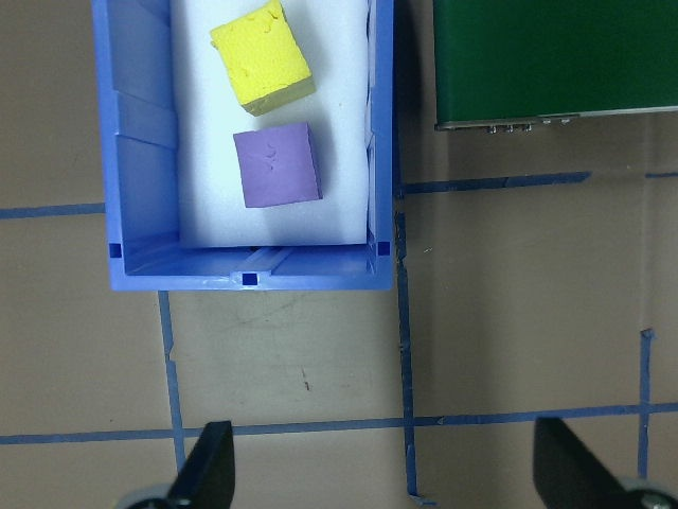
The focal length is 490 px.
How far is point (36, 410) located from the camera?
1.703ft

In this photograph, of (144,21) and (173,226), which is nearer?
(144,21)

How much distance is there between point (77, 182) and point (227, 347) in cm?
22.0

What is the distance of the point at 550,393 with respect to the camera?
1.624 feet

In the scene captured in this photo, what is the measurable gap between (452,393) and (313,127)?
0.30 m

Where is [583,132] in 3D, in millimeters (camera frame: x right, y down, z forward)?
(225, -115, 459)

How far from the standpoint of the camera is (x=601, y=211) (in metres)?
0.47

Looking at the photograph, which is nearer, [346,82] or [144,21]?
[144,21]

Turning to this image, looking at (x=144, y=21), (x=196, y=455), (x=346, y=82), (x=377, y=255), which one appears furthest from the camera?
(x=346, y=82)

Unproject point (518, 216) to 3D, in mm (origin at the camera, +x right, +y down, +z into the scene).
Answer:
(169, -37, 472)

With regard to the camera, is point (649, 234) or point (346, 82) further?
point (649, 234)

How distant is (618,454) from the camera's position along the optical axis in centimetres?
50.1

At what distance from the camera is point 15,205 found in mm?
489

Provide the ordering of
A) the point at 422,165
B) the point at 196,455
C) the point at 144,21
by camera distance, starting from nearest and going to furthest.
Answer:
1. the point at 196,455
2. the point at 144,21
3. the point at 422,165

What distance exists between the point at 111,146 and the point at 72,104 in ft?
0.58

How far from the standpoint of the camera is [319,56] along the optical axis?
426 mm

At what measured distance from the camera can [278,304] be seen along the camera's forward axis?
493 millimetres

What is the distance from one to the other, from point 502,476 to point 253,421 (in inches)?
10.43

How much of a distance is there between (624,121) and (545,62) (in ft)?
0.42

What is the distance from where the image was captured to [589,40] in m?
0.38

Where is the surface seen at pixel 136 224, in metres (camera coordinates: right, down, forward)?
(-0.157, -0.023, 0.372)

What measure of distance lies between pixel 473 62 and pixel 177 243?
295 millimetres

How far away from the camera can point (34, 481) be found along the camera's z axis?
0.53 meters
